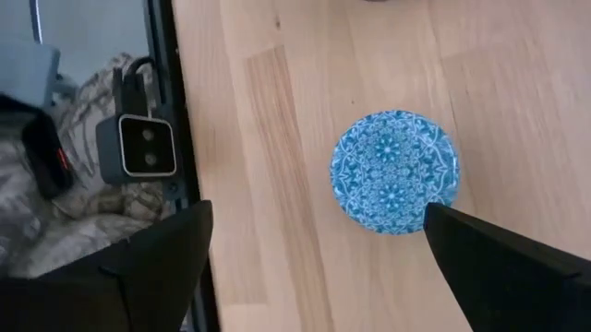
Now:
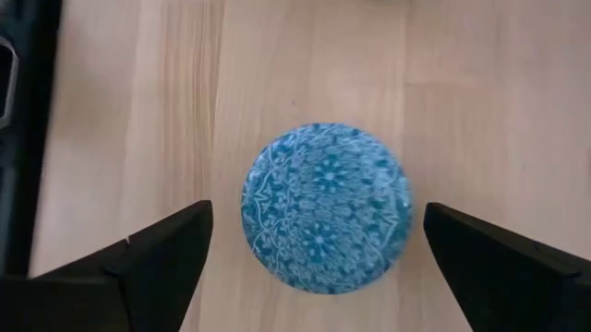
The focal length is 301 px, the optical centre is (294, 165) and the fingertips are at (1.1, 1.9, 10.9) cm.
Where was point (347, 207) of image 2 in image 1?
[406, 168]
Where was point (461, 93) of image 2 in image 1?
[494, 50]
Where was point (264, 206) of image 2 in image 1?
[347, 181]
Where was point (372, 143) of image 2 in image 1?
[413, 117]
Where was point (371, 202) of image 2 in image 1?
[423, 160]
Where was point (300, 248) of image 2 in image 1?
[379, 204]
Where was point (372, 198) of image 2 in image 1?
[423, 157]
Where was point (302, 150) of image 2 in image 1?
[363, 137]
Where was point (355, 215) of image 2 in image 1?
[414, 172]
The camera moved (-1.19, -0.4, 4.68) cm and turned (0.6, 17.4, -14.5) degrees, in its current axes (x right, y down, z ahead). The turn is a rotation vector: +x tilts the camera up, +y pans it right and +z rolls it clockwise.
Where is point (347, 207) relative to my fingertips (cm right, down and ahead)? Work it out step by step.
In image 1: (406, 168)
Lens distortion: small
Without the rotation = (406, 168) rotated by (-0.6, -17.4, 14.5) degrees = (306, 186)
Parallax in x = 306 − 347 = -41 px
Pixels from centre = 306 − 294 = 12 px
Depth = (focal length × move right − pixels from centre × move ahead) ÷ parallax = (301 × (-1.19) − 12 × 4.68) ÷ (-41) = (-358.19 − 56.16) ÷ (-41) = -414.35 ÷ (-41) = 10.1 cm
Right of the camera = (x − centre x) × depth ÷ focal length = (347 − 294) × 10.1 ÷ 301 = 1.8 cm
Down from the camera = (y − centre y) × depth ÷ focal length = (207 − 165) × 10.1 ÷ 301 = 1.4 cm
Offset = (right, down, depth) − fingertips = (1.8, 1.4, 10.1) − (1.1, 1.9, 10.9) = (0.7, -0.5, -0.8) cm
Is that point where the fingertips would close? yes
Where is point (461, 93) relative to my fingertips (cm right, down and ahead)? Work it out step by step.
In image 1: (494, 50)
Lens distortion: small
Without the rotation = (494, 50) rotated by (-0.6, -17.4, 14.5) degrees = (400, 105)
Parallax in x = 400 − 461 = -61 px
Pixels from centre = 400 − 294 = 106 px
Depth = (focal length × move right − pixels from centre × move ahead) ÷ parallax = (301 × (-1.19) − 106 × 4.68) ÷ (-61) = (-358.19 − 496.08) ÷ (-61) = -854.27 ÷ (-61) = 14.0 cm
Right of the camera = (x − centre x) × depth ÷ focal length = (461 − 294) × 14.0 ÷ 301 = 7.8 cm
Down from the camera = (y − centre y) × depth ÷ focal length = (93 − 165) × 14.0 ÷ 301 = -3.3 cm
Offset = (right, down, depth) − fingertips = (7.8, -3.3, 14.0) − (1.1, 1.9, 10.9) = (6.7, -5.2, 3.1) cm
Is that point where the fingertips would close? no
